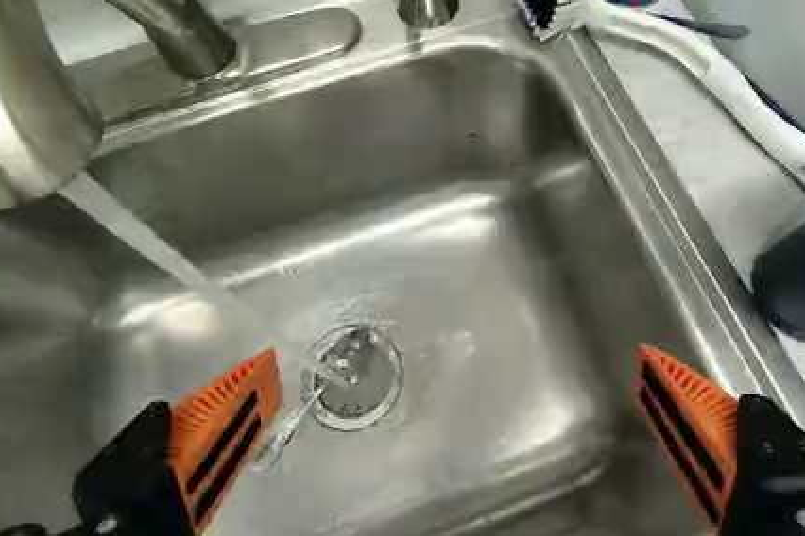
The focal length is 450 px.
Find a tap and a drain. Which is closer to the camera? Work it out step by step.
Tap: pixel (12, 127), depth ≈ 14.2 cm
Drain: pixel (356, 350), depth ≈ 51.5 cm
Depths: 14.2 < 51.5
Closer: tap
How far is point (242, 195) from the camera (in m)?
0.452
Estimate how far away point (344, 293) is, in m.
0.530
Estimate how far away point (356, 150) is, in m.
0.451
